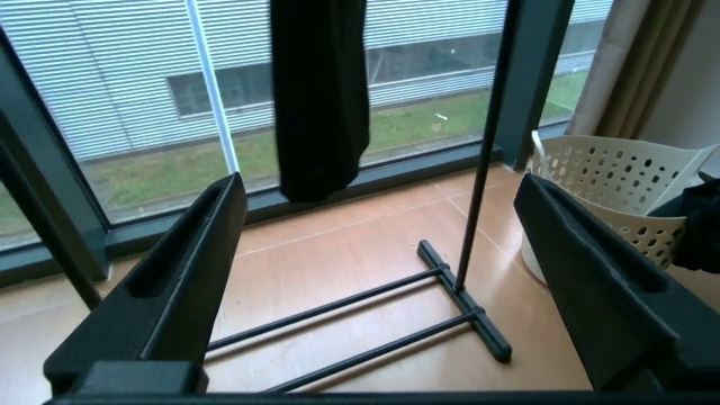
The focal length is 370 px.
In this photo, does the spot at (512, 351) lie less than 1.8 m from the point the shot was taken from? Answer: Yep.
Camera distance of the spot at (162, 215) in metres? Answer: Roughly 1.26 m.
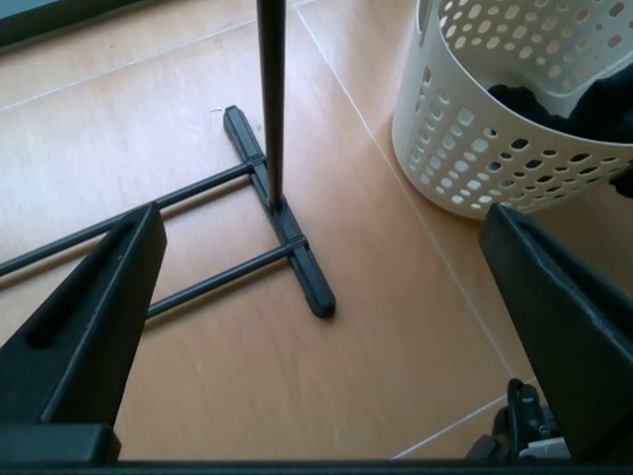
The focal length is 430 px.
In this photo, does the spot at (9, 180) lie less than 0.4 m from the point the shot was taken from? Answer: Nope.
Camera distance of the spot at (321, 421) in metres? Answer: Roughly 0.68 m.
